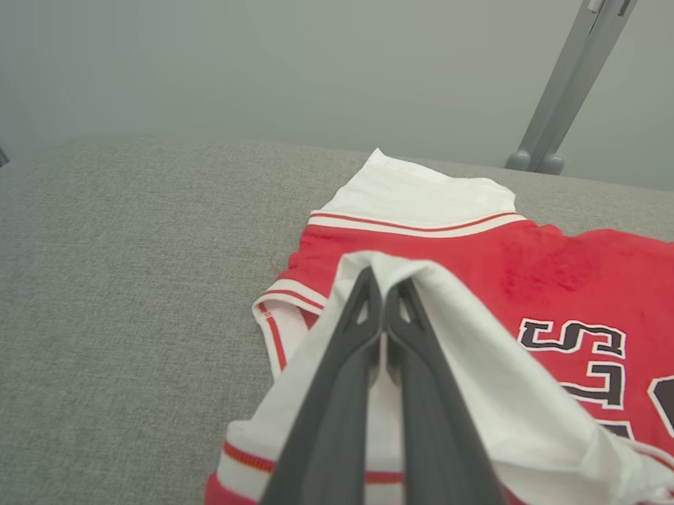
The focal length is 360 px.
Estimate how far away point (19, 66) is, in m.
0.544
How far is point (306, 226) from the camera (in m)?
0.256
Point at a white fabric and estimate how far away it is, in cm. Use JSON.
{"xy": [396, 191], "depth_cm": 30.1}
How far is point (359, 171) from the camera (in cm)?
31.5
